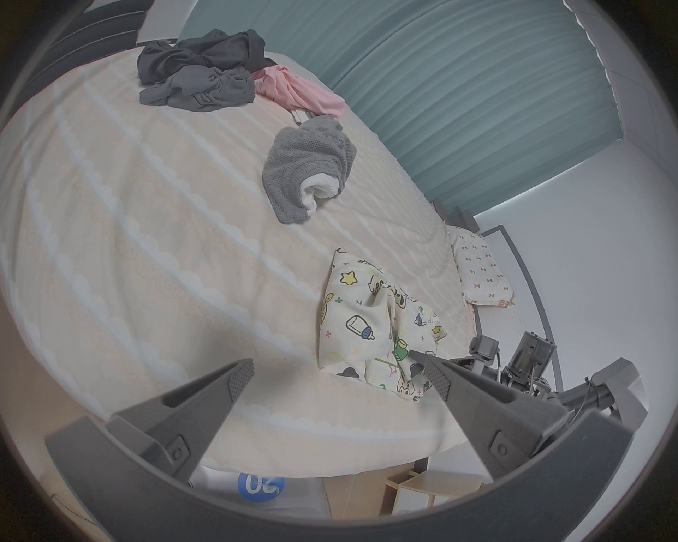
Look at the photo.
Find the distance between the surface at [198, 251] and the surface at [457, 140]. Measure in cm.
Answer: approximately 172.7 centimeters
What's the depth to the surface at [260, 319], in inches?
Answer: approximately 7.2 inches
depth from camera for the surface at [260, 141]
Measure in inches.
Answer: approximately 11.0 inches
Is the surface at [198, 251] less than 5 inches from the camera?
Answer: no
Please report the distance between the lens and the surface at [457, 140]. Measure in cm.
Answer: approximately 107.6 centimeters
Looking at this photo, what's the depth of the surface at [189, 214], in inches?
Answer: approximately 6.4 inches
